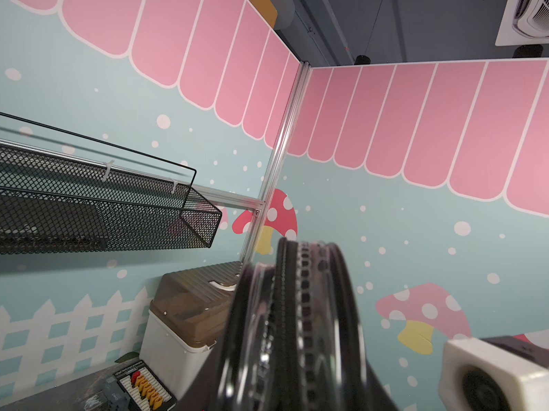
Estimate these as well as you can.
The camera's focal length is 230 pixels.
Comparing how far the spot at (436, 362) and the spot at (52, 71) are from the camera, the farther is the spot at (436, 362).
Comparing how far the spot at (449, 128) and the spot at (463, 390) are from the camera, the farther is the spot at (449, 128).
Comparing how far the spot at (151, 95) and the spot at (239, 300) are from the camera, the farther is the spot at (151, 95).
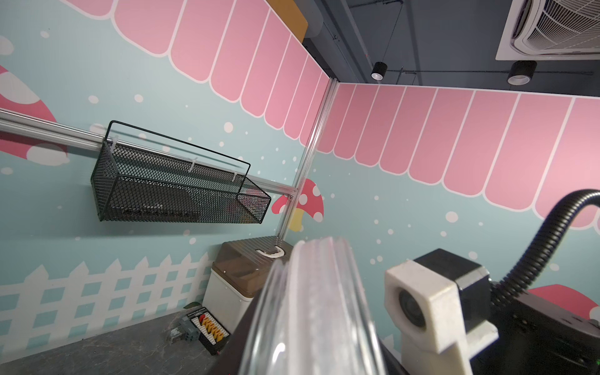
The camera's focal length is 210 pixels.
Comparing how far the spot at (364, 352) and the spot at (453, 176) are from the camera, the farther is the spot at (453, 176).
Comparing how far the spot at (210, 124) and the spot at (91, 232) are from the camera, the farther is the spot at (210, 124).
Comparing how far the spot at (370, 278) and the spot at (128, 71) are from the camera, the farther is the spot at (370, 278).
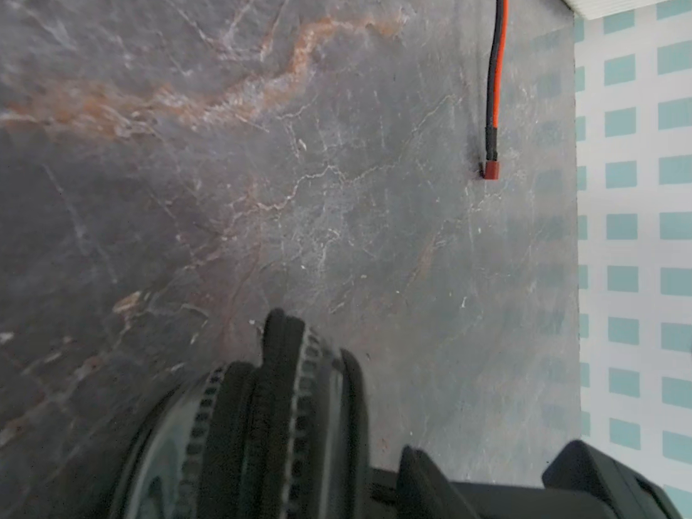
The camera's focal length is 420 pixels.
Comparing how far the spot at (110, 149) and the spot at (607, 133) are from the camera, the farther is the spot at (607, 133).
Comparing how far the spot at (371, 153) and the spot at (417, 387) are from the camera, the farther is the spot at (417, 387).
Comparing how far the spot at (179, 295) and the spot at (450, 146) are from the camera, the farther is the spot at (450, 146).
